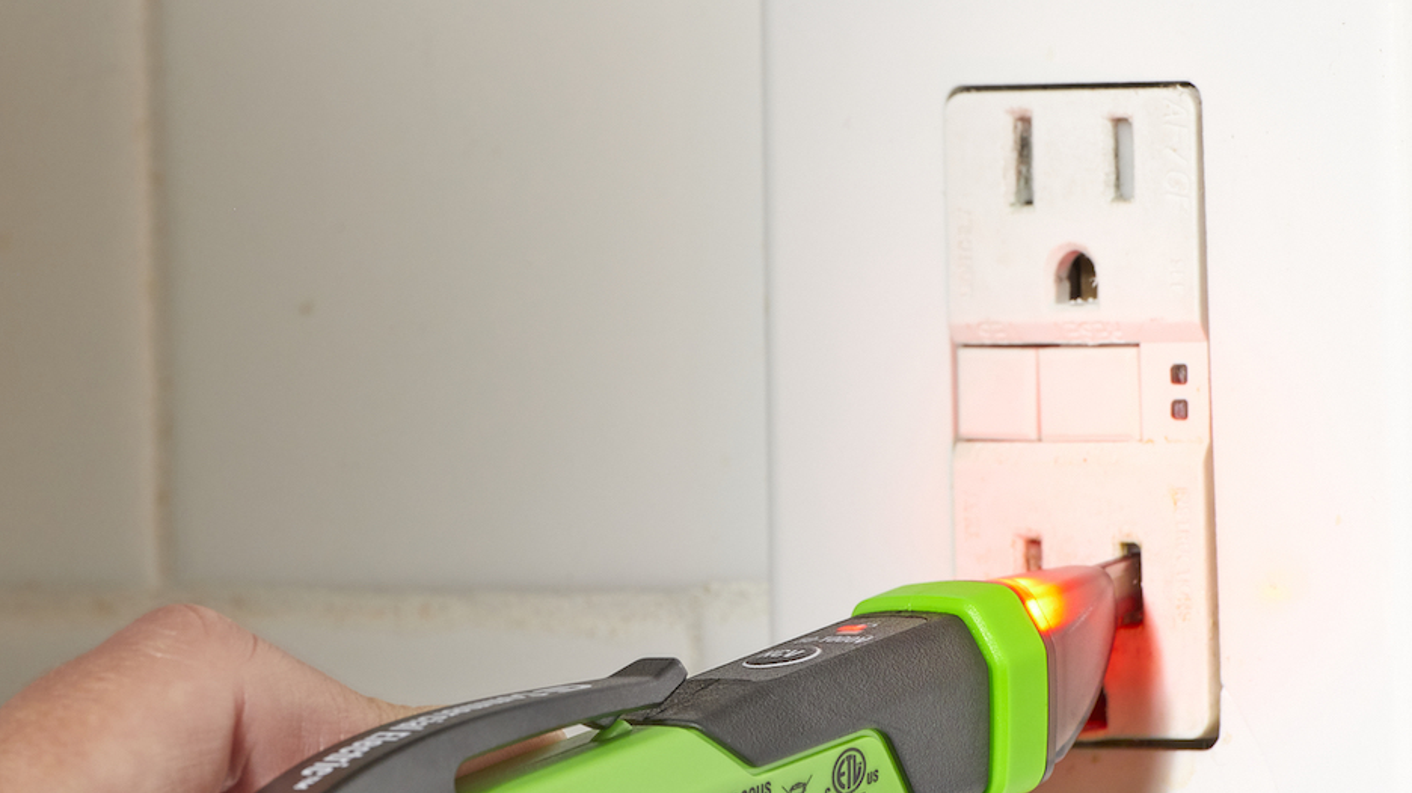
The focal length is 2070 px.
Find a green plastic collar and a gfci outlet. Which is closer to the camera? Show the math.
Green plastic collar: pixel (1003, 671), depth ~ 19.2 cm
Gfci outlet: pixel (1089, 368), depth ~ 21.5 cm
Comparison: 19.2 < 21.5
Closer: green plastic collar
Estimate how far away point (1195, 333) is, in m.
0.21
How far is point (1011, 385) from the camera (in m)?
0.22
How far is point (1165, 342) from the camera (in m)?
0.21
